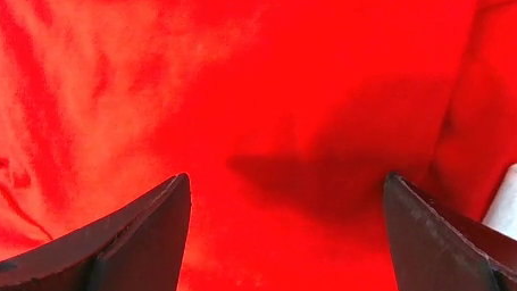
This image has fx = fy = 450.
The forward offset of the red cloth at (286, 28) from the gripper's fingertips along the approach axis is 3.1 centimeters.
